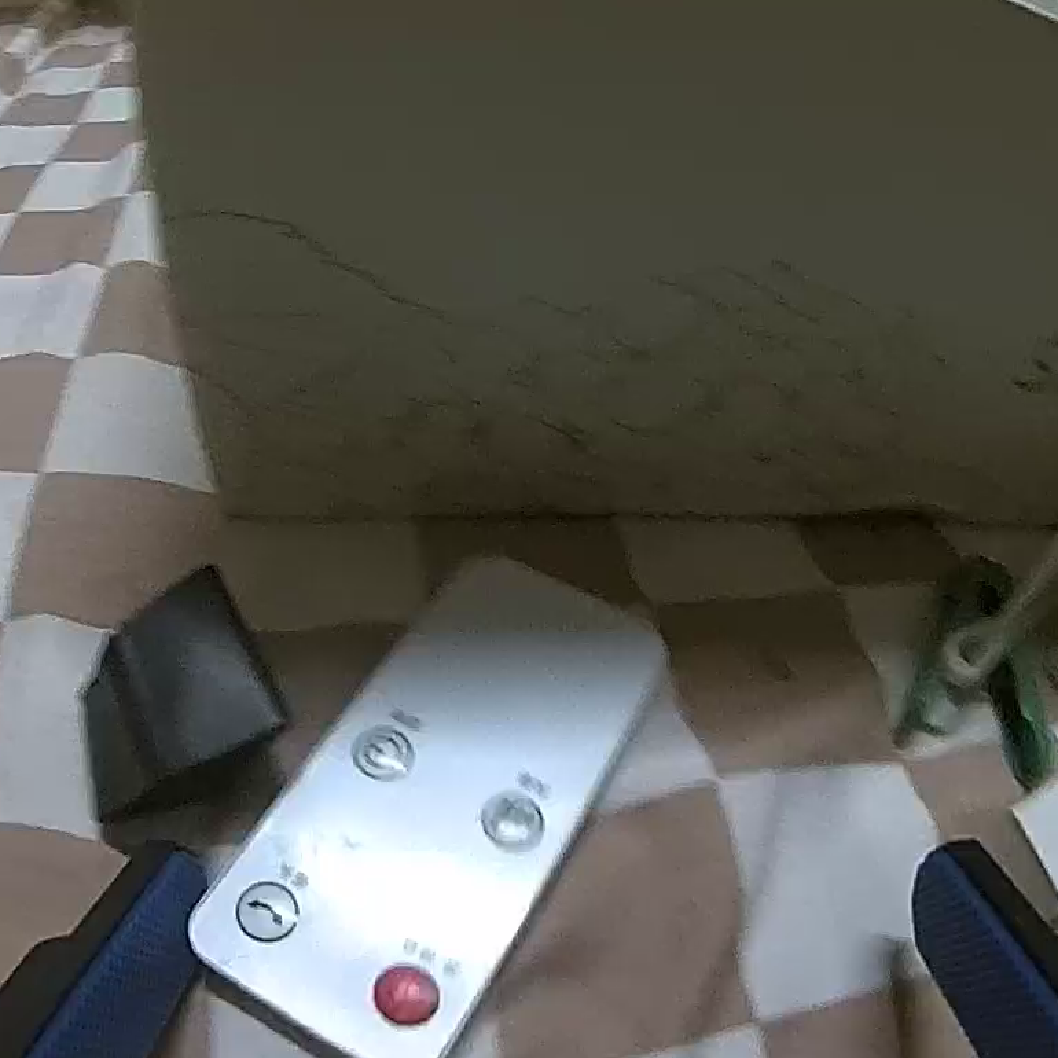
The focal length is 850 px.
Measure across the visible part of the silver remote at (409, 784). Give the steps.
Real span: about 3.8 cm
Endpoints: (327, 731), (550, 877)
Span in the image = sqrt((550 - 327)^2 + (877 - 731)^2) = 267 px
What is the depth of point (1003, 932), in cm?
8.3
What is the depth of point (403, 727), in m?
0.122
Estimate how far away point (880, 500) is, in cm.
16.9
